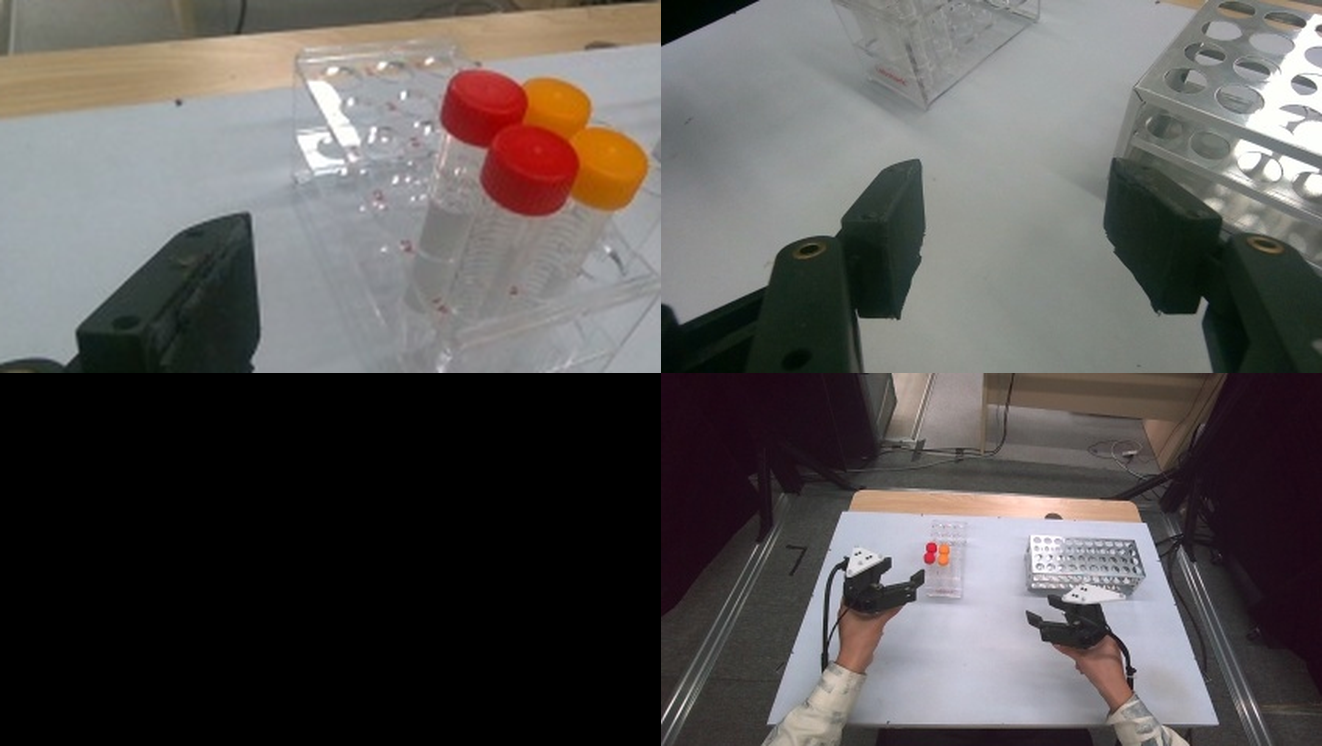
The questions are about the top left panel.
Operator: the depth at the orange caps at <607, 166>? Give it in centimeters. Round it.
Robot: approx. 14 cm
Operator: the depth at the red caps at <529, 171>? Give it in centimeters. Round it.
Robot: approx. 12 cm
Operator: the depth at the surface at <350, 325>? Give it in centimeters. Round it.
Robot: approx. 24 cm
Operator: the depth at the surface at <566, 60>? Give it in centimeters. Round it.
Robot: approx. 42 cm
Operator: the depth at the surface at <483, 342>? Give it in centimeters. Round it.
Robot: approx. 15 cm
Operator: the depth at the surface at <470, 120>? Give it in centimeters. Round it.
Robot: approx. 14 cm
